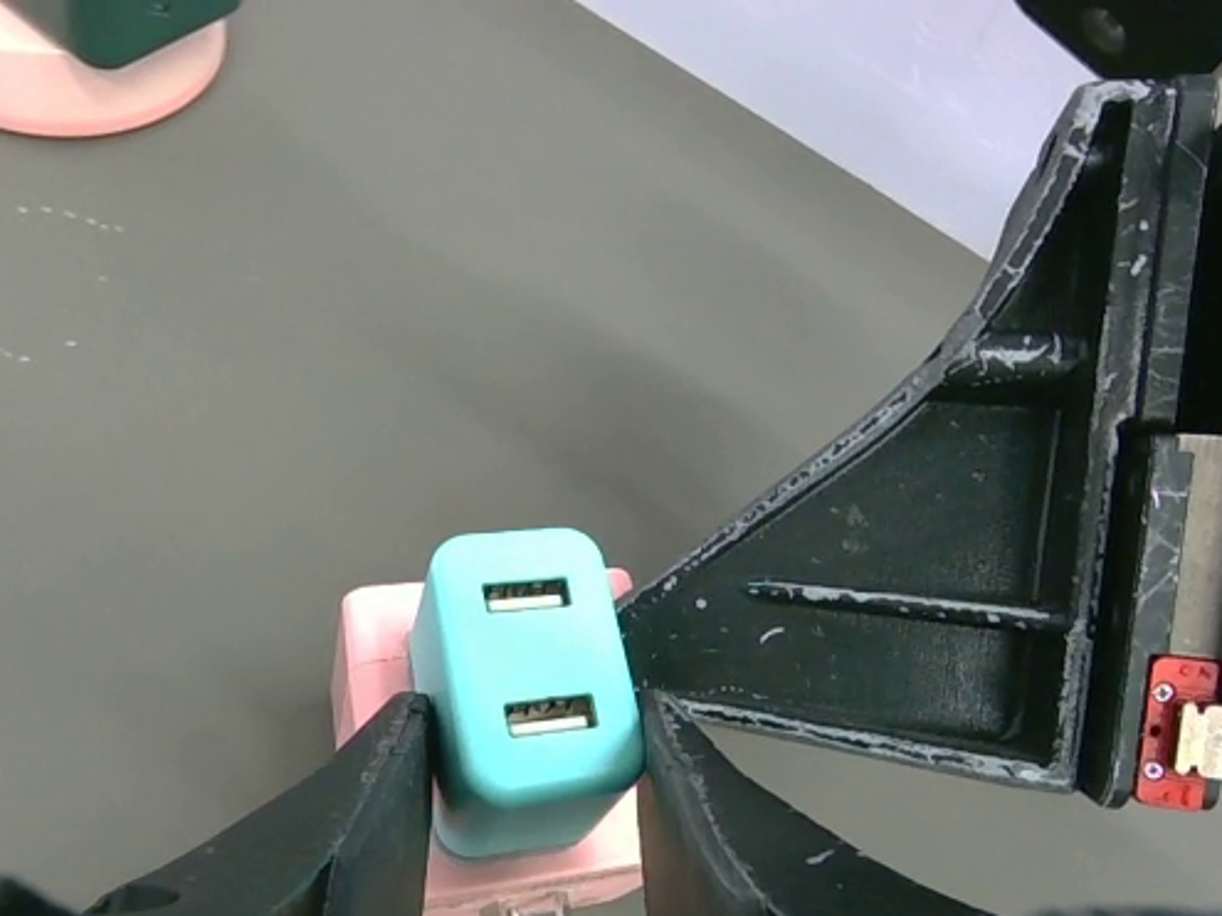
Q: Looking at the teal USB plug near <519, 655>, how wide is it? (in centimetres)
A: about 2.7 centimetres
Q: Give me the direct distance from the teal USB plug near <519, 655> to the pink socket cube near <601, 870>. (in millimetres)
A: about 54 millimetres
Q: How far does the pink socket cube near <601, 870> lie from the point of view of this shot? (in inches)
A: about 6.5 inches
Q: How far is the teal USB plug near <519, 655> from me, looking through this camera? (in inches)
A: about 5.2 inches
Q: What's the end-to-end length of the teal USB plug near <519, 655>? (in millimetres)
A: about 47 millimetres
